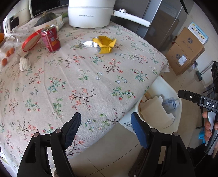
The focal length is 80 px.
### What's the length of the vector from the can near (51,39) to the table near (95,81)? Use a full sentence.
The can near (51,39) and the table near (95,81) are 19.5 cm apart.

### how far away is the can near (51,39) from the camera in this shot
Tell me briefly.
The depth at the can near (51,39) is 17.1 cm.

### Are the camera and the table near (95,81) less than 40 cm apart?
Yep

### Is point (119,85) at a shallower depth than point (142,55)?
Yep

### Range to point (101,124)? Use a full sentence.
The estimated depth of point (101,124) from the camera is 15.3 cm.

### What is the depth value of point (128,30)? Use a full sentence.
From the viewpoint of this photo, point (128,30) is 36.7 cm away.

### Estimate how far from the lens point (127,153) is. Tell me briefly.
The depth at point (127,153) is 39.8 cm.

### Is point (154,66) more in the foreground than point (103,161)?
Yep

